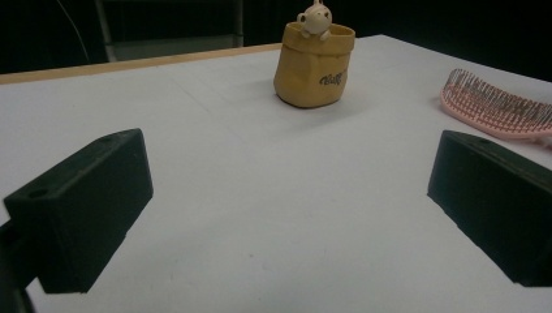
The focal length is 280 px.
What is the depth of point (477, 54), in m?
0.656
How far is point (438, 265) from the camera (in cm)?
16.2
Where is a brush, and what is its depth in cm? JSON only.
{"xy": [497, 103], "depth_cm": 32.2}
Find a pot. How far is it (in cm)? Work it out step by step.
Position in the image: (314, 64)
Edge pixels: (281, 48), (348, 62)
Apparent size = √((348 − 281)² + (62 − 48)²) = 68 px
Actual size ≈ 7.3 cm
Distance from the camera = focal length × actual size ÷ apparent size = 280 × 7.3 ÷ 68 = 30.1 cm
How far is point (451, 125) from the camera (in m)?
0.313
